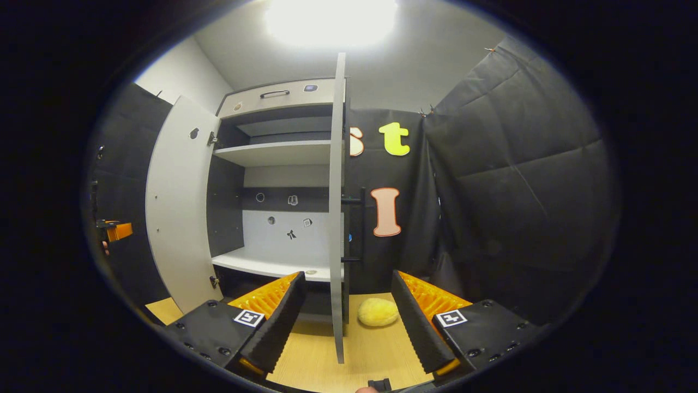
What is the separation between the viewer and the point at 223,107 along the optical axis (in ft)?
1.518

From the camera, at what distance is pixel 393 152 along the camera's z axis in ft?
3.171

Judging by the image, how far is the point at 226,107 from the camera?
1.511 ft

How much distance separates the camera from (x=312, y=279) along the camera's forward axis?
0.457 m

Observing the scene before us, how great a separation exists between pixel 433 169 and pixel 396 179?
9.55 inches

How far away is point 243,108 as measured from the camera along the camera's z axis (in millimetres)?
463

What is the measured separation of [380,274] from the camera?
0.892 m

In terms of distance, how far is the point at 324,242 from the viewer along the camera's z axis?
0.730 metres

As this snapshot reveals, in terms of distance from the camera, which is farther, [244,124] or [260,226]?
[260,226]

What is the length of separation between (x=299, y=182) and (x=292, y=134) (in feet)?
0.832

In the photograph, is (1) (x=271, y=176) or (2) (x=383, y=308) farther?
(1) (x=271, y=176)

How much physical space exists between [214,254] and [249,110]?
586mm

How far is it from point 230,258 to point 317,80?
2.596 feet

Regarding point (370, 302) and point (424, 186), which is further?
point (424, 186)

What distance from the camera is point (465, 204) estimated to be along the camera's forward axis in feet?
2.136

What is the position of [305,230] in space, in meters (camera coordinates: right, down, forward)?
(-0.188, 0.143, 0.719)

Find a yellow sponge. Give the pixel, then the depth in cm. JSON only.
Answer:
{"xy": [378, 311], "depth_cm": 52.2}

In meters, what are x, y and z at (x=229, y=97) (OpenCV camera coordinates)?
(-0.501, -0.484, 0.476)
